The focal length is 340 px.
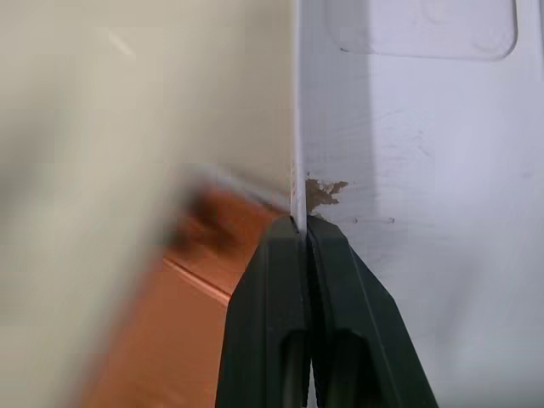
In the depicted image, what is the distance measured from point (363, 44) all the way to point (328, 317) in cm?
11.3

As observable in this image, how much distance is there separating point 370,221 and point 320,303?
0.194 ft

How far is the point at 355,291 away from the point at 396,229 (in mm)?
58

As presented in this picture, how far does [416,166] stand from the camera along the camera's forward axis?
0.122 meters

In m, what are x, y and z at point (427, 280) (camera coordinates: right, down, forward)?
(0.054, 0.026, 0.112)

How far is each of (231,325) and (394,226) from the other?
75 mm

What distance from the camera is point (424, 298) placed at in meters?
0.111

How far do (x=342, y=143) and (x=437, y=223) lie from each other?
44 mm

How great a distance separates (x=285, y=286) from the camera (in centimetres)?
6.5

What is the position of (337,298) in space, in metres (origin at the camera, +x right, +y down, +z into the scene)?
(0.013, 0.018, 0.063)

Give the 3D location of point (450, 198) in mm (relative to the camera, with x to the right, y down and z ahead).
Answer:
(66, -2, 120)

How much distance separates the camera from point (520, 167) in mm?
124

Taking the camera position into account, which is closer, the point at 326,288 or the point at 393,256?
the point at 326,288

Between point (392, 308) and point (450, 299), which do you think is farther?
point (450, 299)

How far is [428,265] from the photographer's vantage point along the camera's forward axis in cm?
11.3

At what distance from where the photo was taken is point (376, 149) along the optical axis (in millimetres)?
123

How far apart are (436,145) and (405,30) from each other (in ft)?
0.162

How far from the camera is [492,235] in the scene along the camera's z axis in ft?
0.379

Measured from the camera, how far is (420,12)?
134mm

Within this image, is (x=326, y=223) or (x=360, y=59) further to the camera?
(x=360, y=59)

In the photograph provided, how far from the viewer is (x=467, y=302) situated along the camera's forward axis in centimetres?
11.0
